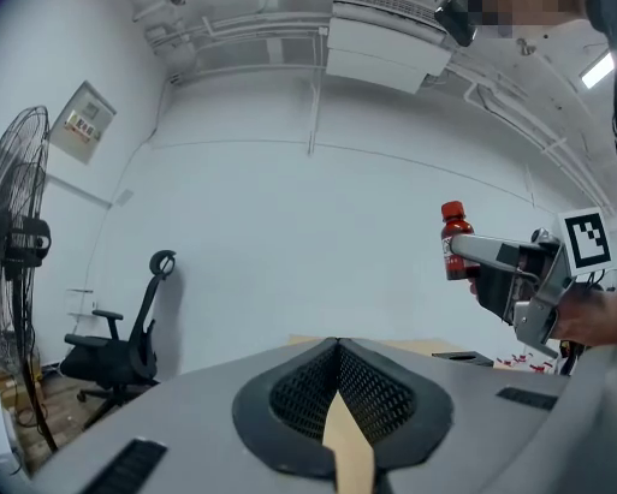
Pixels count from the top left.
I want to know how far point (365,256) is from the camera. 45.1 inches.
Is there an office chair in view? Yes, a black one.
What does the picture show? A wide-angle view past a gray and black gripper into a white-walled room, with an office chair and a fan on the left and another gripper holding a red bottle on the right.
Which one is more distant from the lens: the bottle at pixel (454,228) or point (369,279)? Point (369,279).
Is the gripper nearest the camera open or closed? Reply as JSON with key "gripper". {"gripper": "closed"}
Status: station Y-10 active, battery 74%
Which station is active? Y-10
